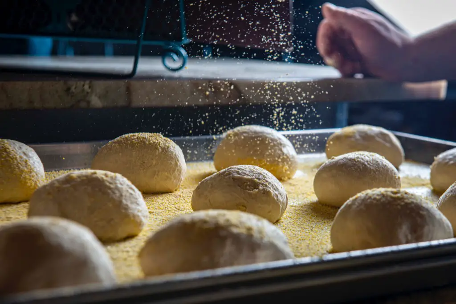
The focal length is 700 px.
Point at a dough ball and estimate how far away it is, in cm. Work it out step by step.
Pixel: (213, 243)
Edge pixels: (140, 251), (284, 236)
Size in the image = √((284 − 140)² + (251 − 236)²) = 145 px
True size ≈ 9.0 cm
Depth = focal length × true size / size in the image = 700 × 9.0 / 145 = 43.4 cm
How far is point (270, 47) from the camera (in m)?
0.594
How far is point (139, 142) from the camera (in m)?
0.591
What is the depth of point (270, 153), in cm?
63.1
